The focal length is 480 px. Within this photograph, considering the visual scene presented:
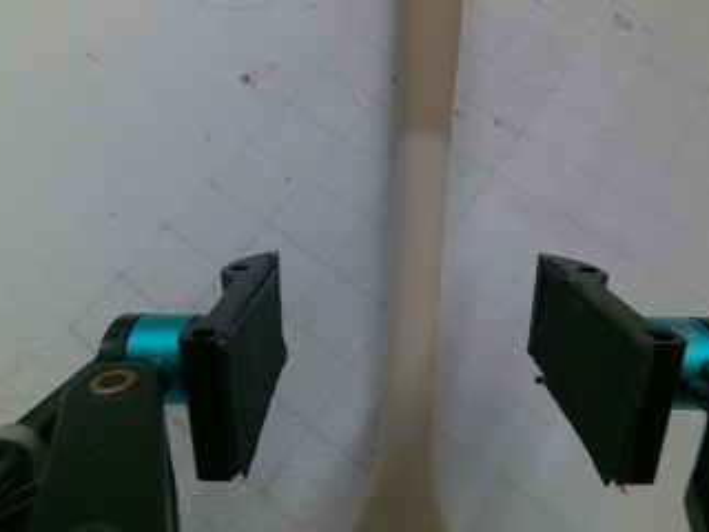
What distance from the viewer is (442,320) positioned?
14.0cm

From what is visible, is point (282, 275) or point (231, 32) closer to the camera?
point (282, 275)

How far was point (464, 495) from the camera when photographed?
12.4 centimetres

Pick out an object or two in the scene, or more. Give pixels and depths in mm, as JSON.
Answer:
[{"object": "handle", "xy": [422, 275], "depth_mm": 145}]

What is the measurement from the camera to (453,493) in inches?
4.87

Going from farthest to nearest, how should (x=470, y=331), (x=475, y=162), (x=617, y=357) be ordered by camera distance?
(x=475, y=162)
(x=470, y=331)
(x=617, y=357)

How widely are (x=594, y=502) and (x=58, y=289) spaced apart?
0.160 meters

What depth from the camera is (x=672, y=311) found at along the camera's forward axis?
14.3 centimetres

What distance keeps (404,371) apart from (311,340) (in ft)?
0.091

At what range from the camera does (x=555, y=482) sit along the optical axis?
0.125 m

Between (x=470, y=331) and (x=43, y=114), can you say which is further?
(x=43, y=114)

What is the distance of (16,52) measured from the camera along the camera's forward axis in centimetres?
17.2

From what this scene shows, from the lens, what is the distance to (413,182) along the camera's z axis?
15.6 centimetres

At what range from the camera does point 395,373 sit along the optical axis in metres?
0.132

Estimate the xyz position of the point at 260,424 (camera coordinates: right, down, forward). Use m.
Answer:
(-0.016, 0.028, 0.085)

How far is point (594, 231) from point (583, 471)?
0.236ft

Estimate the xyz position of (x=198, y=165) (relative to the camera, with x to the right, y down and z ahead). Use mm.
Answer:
(-51, -33, 157)

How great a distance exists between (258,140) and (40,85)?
8.0cm
